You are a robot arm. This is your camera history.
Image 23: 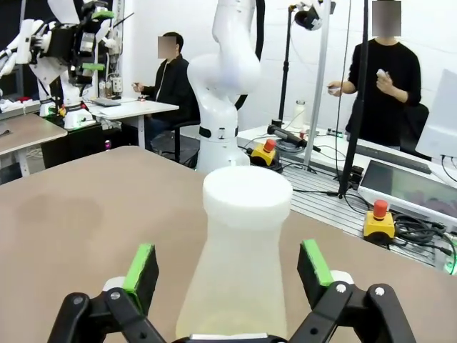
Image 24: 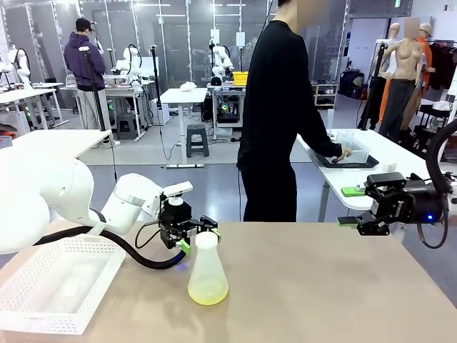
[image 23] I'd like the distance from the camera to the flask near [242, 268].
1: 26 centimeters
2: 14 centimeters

2

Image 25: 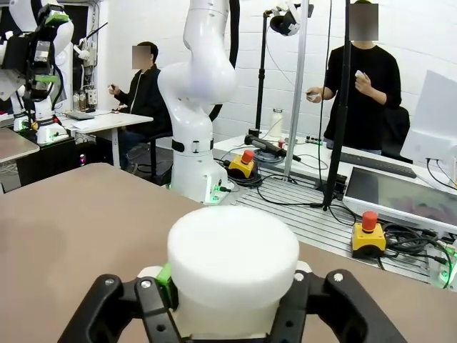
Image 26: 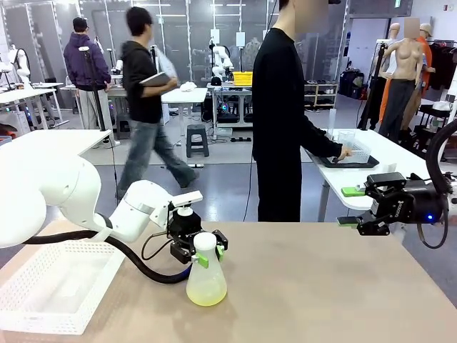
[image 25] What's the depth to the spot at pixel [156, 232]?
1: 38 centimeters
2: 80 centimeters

1

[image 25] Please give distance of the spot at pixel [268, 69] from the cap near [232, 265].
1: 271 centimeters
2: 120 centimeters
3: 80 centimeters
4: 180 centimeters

1

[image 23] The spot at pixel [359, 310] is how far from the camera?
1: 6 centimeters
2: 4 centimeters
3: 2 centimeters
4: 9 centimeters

4

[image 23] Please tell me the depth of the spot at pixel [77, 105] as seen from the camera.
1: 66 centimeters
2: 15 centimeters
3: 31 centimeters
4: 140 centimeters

4

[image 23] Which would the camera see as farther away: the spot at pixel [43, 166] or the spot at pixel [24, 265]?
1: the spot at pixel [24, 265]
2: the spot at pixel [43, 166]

2

